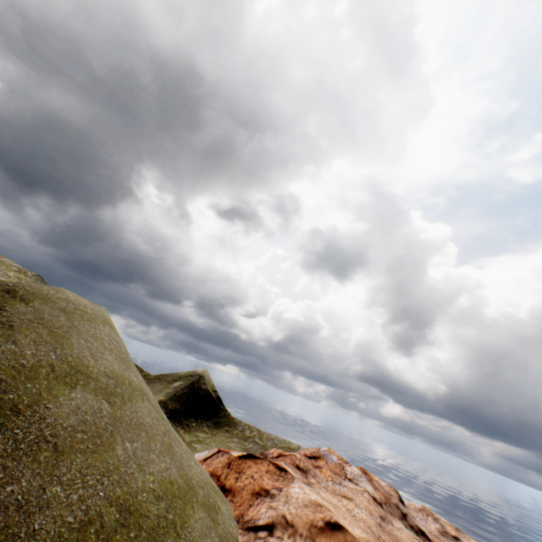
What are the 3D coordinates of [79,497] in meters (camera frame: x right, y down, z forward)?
(-3.61, 4.26, 5.09)

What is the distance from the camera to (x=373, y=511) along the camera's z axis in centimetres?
1542

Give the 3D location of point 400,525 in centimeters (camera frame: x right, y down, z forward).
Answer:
(904, 1770, 1884)

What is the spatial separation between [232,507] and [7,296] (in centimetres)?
1105

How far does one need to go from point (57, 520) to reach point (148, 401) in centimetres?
506

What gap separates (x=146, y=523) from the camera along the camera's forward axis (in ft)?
19.4

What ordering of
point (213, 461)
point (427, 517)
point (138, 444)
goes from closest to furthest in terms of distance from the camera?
point (138, 444) < point (213, 461) < point (427, 517)

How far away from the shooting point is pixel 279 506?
10406 mm

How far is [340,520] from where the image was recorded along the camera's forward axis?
10.6 m

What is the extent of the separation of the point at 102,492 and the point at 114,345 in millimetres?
5632

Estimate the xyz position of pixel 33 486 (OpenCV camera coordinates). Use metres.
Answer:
(-4.10, 3.72, 4.68)

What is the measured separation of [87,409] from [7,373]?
1853mm

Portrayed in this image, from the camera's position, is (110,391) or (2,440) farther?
(110,391)

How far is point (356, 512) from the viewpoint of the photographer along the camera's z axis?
46.0ft

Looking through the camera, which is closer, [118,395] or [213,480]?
[118,395]

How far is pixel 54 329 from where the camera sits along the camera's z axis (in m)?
7.77

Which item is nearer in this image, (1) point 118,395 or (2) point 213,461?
(1) point 118,395

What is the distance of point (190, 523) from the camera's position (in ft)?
23.4

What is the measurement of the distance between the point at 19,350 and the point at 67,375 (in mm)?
1203

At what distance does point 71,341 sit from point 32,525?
4.61m

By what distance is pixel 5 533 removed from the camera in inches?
159

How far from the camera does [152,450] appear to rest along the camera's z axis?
7.67 m

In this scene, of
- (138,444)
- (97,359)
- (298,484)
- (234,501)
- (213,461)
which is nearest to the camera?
(138,444)
